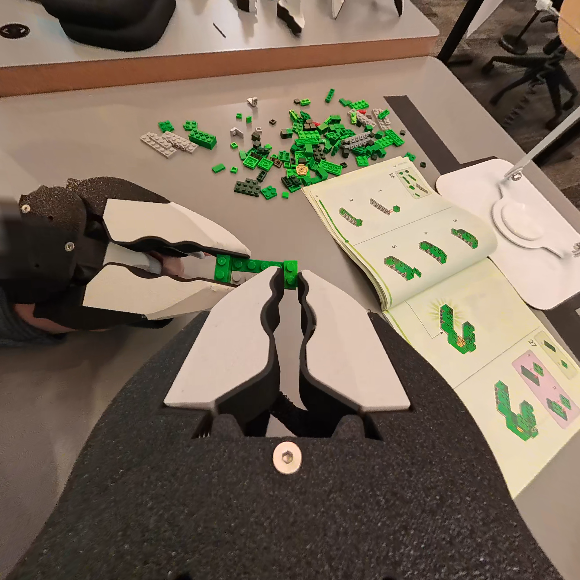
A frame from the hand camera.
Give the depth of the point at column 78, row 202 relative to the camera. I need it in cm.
~14.7 cm
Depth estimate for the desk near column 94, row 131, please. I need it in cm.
~31.6 cm
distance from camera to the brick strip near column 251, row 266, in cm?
~14.5 cm
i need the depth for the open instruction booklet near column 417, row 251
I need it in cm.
~28.3 cm
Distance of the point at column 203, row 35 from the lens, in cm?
~37.1 cm
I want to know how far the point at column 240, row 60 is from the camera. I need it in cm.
~38.1 cm
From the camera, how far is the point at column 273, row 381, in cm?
~7.2 cm
